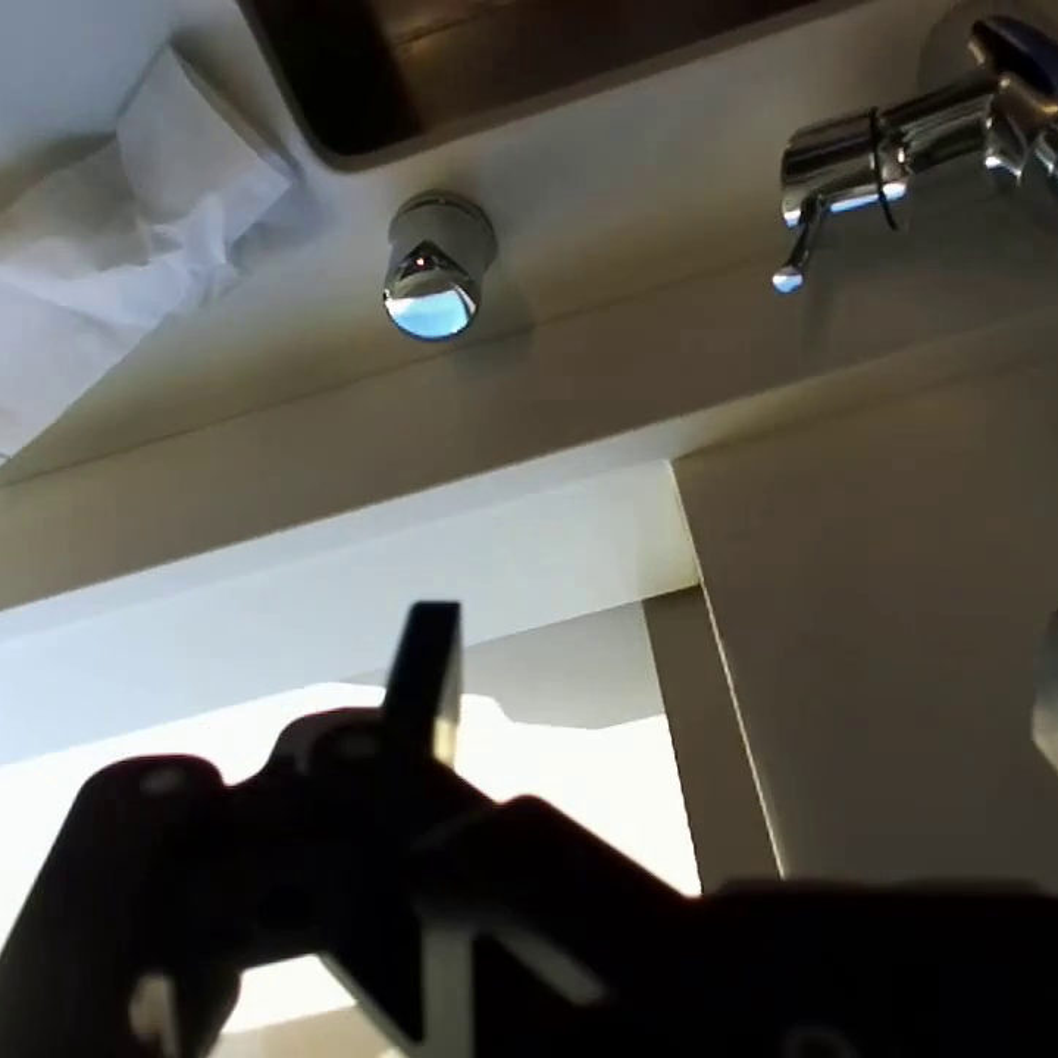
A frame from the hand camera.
Side to side, the width of the small chrome knob-like fitting at (444, 247) is about 4 centimetres.
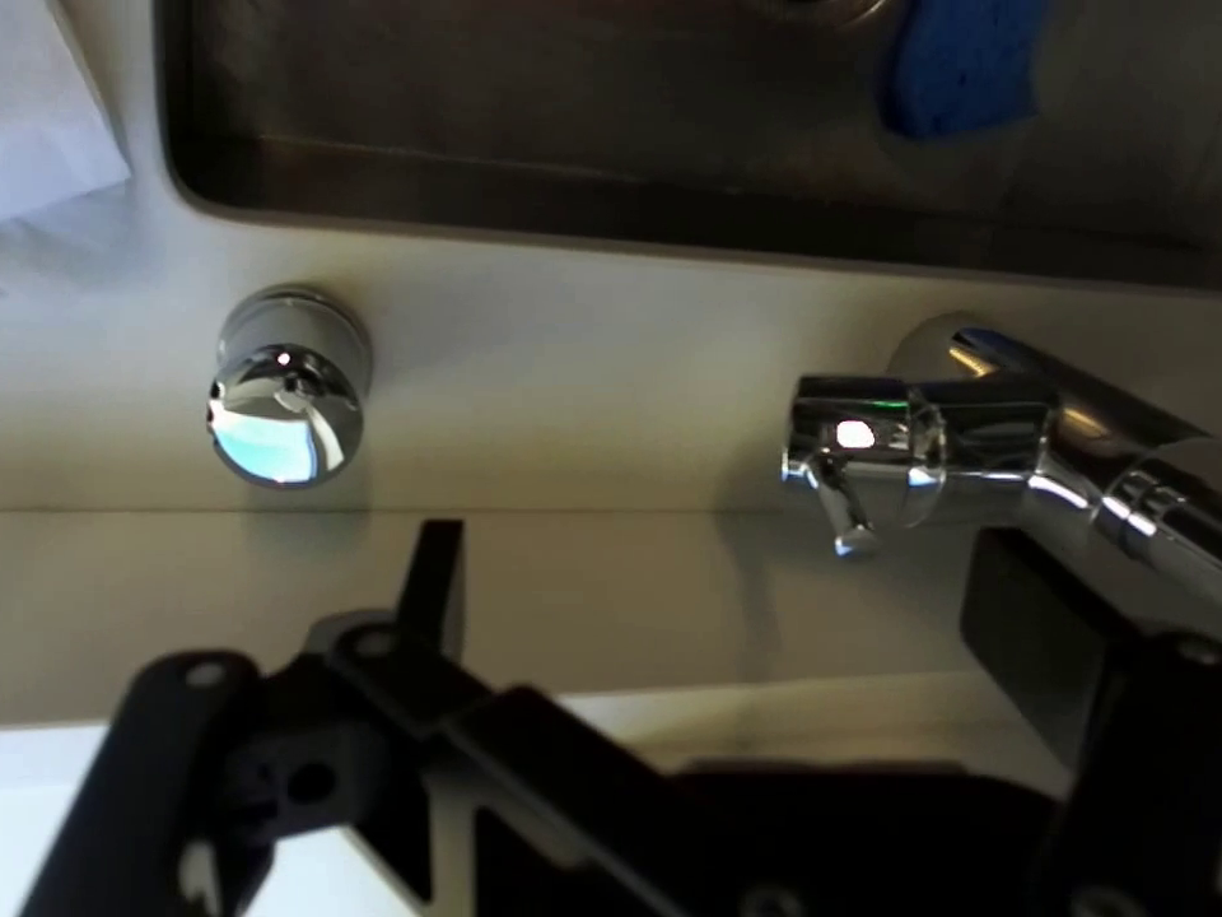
Side to side, the width of the knob at (292, 352) is about 4 centimetres.
